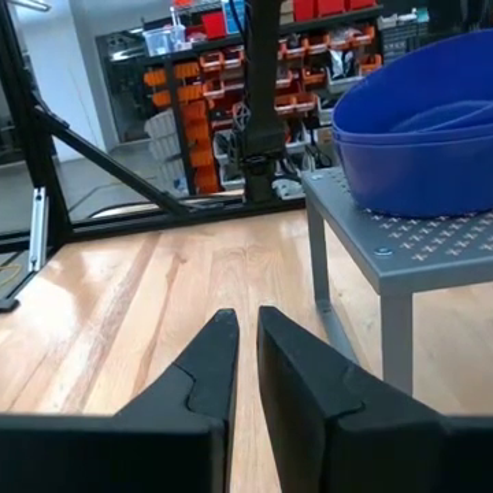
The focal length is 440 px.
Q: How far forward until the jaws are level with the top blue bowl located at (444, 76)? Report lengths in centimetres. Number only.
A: 21.6
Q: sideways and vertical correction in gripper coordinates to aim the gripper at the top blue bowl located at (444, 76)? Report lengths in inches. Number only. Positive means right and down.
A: (6.0, -2.4)
